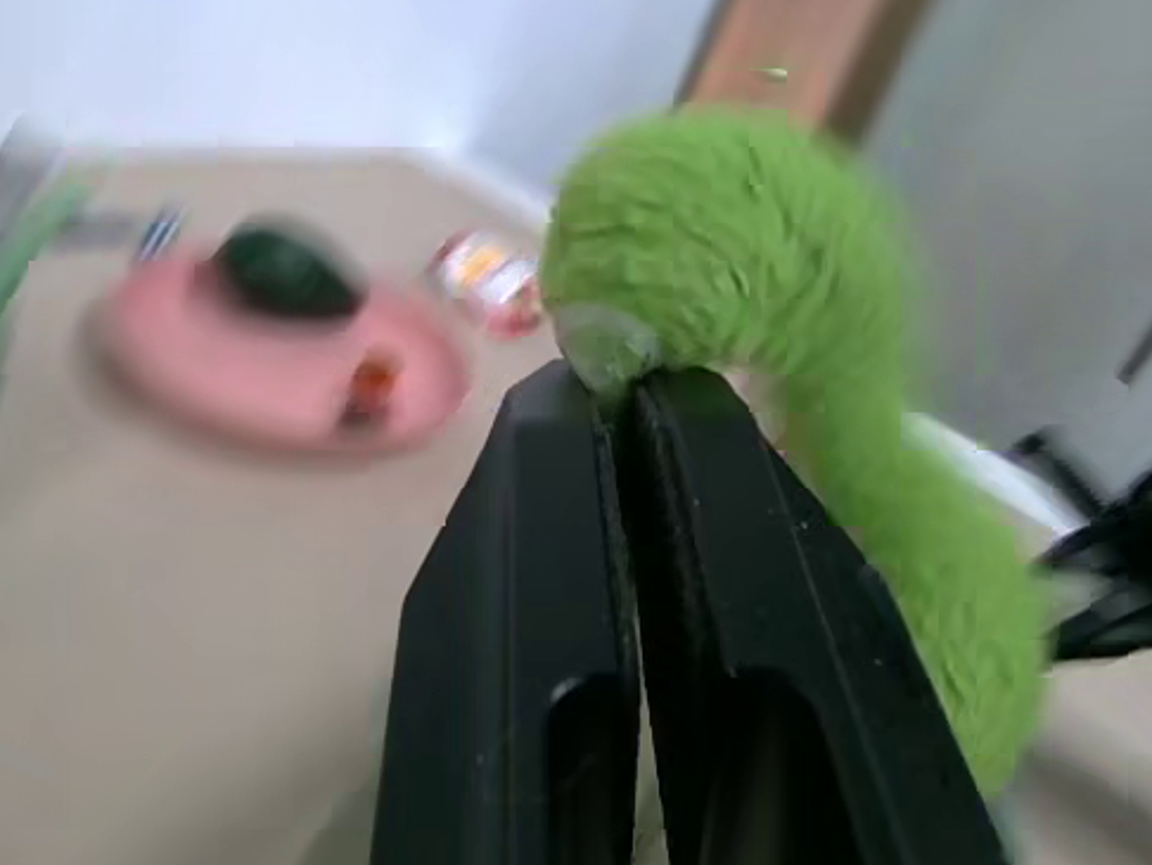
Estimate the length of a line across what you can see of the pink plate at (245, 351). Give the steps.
Physical size ≈ 19.3 cm
Edge pixels: (100, 327), (468, 388)
Size in the image = √((468 − 100)² + (388 − 327)²) = 373 px
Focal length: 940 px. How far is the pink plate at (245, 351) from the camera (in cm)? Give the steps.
Distance from the camera = focal length × physical size ÷ size in the image = 940 × 19.3 ÷ 373 = 48.6 cm
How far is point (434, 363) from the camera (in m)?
0.538
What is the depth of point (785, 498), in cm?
6.9
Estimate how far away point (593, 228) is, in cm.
9.4
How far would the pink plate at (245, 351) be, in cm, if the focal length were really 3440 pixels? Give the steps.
Distance from the camera = focal length × physical size ÷ size in the image = 3440 × 19.3 ÷ 373 = 178.0 cm
